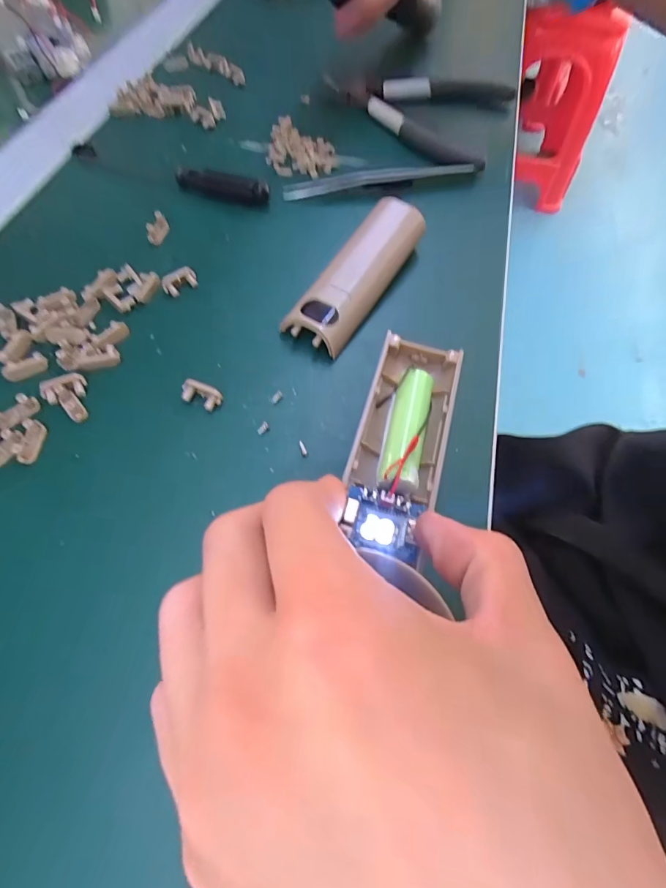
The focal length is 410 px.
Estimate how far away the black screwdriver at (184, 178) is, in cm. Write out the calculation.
Edge pixels: (72, 154), (269, 196)
Real size parallel to the image plane ≈ 13.1 cm
Size in the image = √((269 - 72)² + (196 - 154)²) = 201 px
Depth = focal length · real size / size in the image = 410 · 13.1 / 201 = 26.7 cm
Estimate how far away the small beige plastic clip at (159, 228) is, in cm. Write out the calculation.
Edge pixels: (157, 210), (157, 247)
Real size parallel to the image plane ≈ 2.2 cm
Size in the image = 247 - 210 = 37 px
Depth = focal length · real size / size in the image = 410 · 2.2 / 37 = 24.4 cm
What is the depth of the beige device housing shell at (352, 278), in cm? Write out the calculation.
Edge pixels: (415, 207), (313, 344)
Real size parallel to the image plane ≈ 9.5 cm
Size in the image = √((415 - 313)² + (344 - 207)²) = 171 px
Depth = focal length · real size / size in the image = 410 · 9.5 / 171 = 22.8 cm
